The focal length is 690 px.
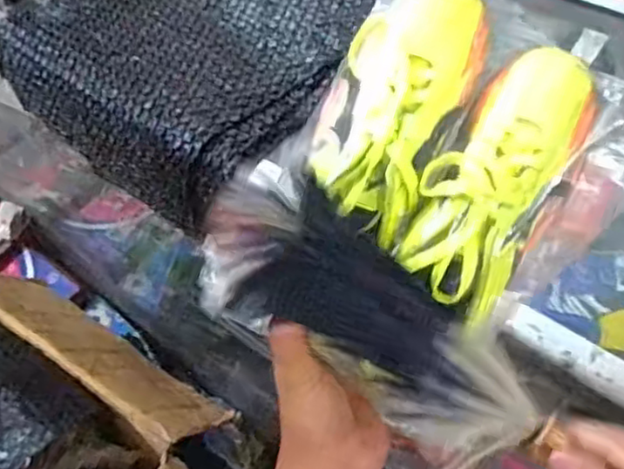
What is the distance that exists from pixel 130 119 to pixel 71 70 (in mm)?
105

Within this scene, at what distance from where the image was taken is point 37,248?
4.546ft

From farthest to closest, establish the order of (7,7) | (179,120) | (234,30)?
1. (7,7)
2. (234,30)
3. (179,120)

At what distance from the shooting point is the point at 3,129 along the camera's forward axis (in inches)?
68.08

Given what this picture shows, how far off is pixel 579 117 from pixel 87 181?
1154 mm

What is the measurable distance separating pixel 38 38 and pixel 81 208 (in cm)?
66.9

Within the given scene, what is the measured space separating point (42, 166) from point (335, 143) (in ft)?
3.731

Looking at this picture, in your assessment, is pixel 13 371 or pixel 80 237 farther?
pixel 80 237

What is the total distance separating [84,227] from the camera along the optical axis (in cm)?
138.7

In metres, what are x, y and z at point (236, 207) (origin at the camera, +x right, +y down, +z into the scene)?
(-0.040, -0.014, 0.365)

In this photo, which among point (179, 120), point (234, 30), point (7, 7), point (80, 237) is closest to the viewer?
point (179, 120)

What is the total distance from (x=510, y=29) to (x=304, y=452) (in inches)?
11.40

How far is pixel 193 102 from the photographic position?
0.672 m

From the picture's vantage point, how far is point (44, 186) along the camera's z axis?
1400 millimetres

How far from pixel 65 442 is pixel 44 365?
0.089m

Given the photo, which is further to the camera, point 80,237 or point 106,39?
point 80,237

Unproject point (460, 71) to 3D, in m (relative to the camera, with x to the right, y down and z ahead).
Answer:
(0.090, -0.098, 0.414)

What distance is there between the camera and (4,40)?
783 millimetres

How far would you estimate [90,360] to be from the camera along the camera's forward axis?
82.8 centimetres

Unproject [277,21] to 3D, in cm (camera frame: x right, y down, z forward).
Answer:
(-3.8, -23.4, 74.8)

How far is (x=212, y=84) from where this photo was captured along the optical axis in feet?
2.252

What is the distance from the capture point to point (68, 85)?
725mm

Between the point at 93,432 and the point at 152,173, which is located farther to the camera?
the point at 93,432
